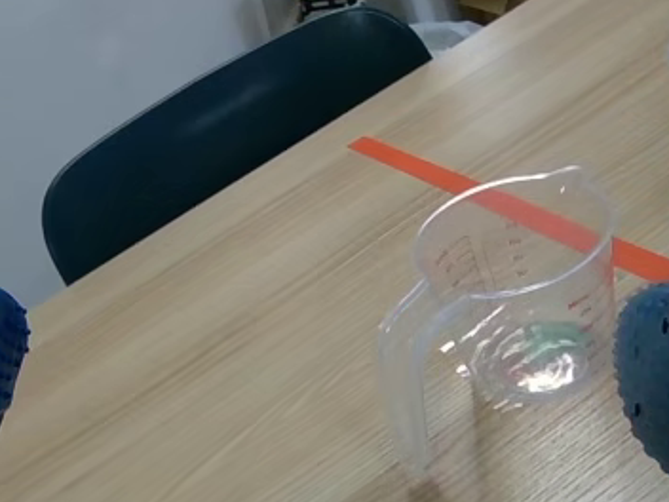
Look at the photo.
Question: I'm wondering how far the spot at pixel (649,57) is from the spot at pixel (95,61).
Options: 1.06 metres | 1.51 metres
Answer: 1.06 metres

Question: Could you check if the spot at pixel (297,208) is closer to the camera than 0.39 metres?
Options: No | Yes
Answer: No

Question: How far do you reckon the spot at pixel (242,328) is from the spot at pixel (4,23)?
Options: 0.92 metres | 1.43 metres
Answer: 0.92 metres

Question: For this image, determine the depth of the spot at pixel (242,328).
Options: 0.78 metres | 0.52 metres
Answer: 0.52 metres

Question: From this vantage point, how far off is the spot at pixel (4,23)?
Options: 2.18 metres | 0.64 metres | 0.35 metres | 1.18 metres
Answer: 1.18 metres

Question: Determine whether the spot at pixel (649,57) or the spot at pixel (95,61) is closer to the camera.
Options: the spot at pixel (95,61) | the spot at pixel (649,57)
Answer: the spot at pixel (649,57)

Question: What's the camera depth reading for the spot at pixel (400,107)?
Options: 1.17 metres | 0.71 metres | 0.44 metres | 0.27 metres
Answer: 0.71 metres

